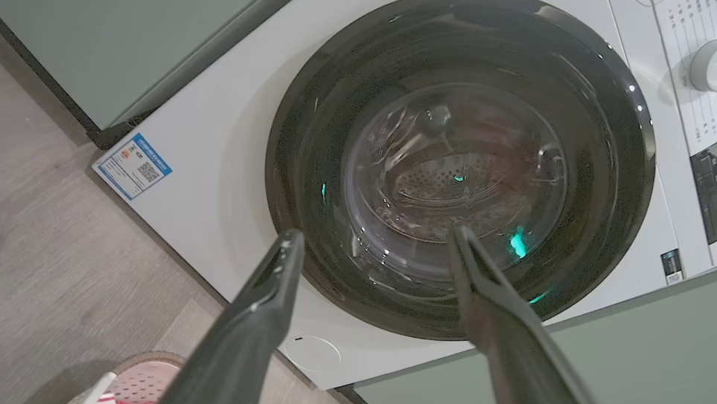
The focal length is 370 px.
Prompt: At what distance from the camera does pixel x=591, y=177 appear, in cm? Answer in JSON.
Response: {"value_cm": 43.2}

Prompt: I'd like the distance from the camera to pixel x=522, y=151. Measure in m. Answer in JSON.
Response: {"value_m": 0.456}

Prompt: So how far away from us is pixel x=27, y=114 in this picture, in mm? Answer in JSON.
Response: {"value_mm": 551}

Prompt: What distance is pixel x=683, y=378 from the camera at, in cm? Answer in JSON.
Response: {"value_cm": 62.9}

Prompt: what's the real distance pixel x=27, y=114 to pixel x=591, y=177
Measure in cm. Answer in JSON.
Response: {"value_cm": 79.6}

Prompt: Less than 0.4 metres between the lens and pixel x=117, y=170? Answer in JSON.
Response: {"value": false}

